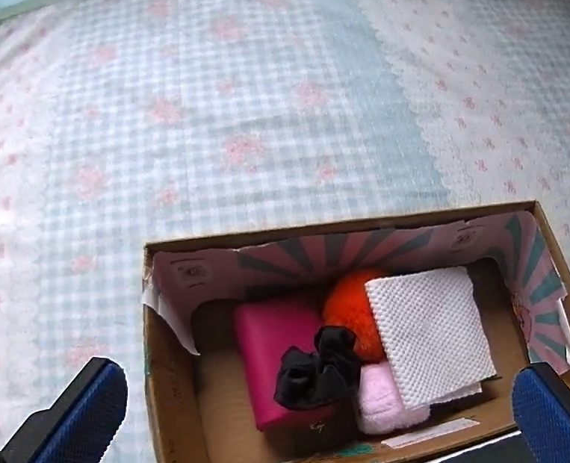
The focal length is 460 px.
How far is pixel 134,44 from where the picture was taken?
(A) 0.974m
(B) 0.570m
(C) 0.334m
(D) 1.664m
B
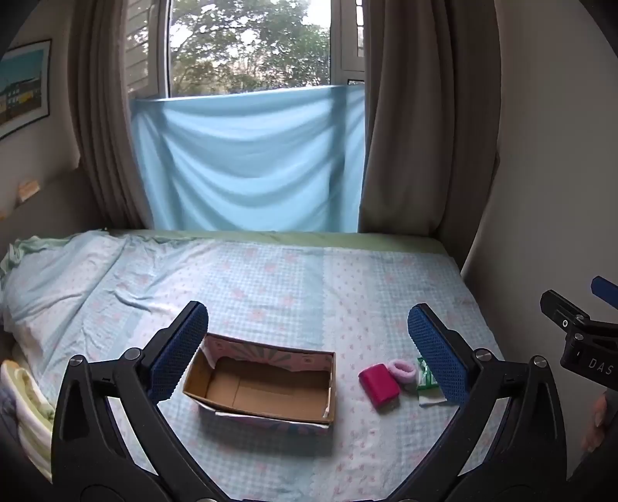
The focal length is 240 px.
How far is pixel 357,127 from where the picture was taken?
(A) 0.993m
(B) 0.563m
A
